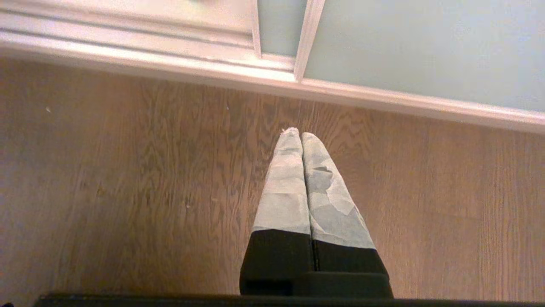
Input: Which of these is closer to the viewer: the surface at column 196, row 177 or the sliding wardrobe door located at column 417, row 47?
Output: the sliding wardrobe door located at column 417, row 47
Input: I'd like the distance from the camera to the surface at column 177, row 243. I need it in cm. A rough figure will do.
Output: around 59 cm
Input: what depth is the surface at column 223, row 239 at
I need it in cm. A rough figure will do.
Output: around 60 cm
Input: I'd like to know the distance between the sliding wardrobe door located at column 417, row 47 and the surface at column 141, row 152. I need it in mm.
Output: around 569 mm
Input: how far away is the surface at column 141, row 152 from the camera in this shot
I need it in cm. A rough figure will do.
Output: around 61 cm
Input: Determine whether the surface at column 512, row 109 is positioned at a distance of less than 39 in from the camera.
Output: yep
